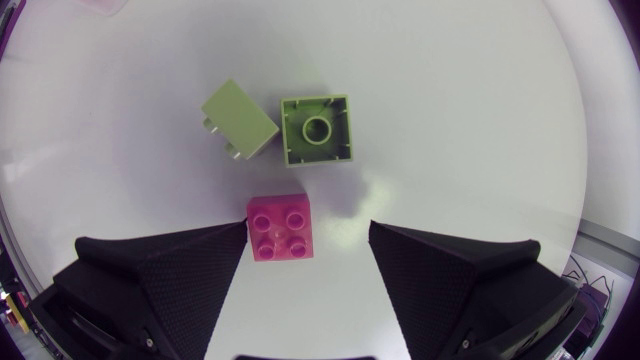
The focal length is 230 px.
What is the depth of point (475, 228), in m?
0.14
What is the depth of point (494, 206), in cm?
14.2
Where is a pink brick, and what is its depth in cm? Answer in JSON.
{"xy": [278, 214], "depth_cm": 10.8}
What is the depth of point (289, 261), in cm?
13.2
